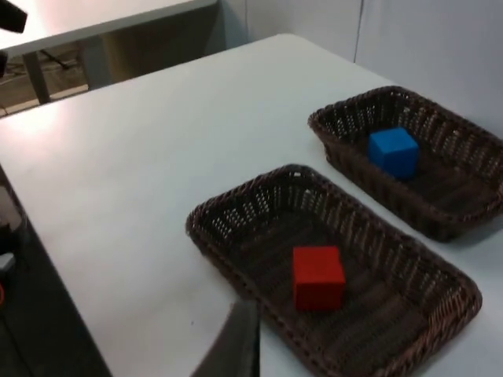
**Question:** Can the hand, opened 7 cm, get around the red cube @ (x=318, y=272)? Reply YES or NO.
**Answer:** YES.

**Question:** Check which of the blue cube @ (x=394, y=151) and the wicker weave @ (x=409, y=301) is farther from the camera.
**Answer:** The blue cube.

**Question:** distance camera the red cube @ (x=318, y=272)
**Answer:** Approx. 49.5 cm.

